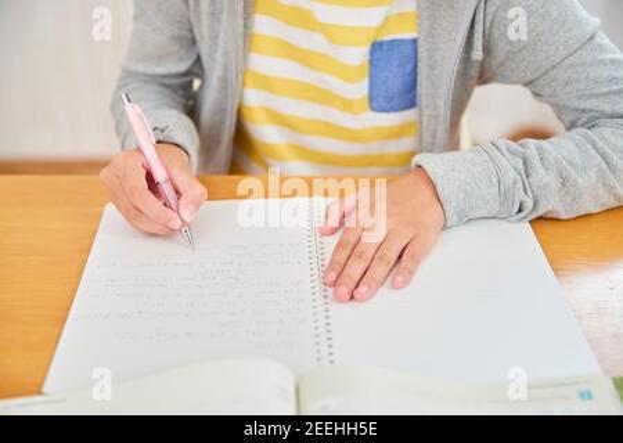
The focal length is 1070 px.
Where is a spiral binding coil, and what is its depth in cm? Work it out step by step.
Pixel: (320, 292)
Edge pixels: (310, 200), (326, 363)
Size in the image = √((326 - 310)² + (363 - 200)²) = 164 px
Physical size ≈ 12.5 cm
Distance = focal length · physical size / size in the image = 1070 · 12.5 / 164 = 81.6 cm
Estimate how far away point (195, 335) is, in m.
0.795
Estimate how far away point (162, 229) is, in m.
0.893
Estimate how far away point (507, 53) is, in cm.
102.9
